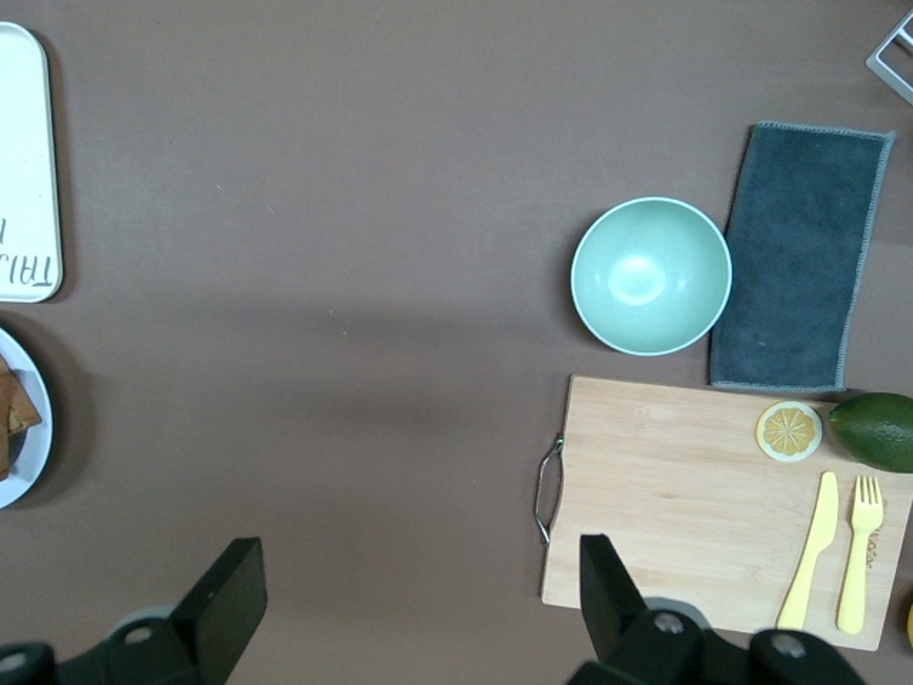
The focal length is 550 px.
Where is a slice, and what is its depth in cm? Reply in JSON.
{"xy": [788, 431], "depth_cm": 51.1}
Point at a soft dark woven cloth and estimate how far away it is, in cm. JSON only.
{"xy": [809, 181], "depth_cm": 48.6}
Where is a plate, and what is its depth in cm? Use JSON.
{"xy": [30, 445], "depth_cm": 55.2}
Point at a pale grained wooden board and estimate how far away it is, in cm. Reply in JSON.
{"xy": [705, 517], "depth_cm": 52.9}
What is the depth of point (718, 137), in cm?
49.1
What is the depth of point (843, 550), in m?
0.524
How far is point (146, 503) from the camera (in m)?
0.586
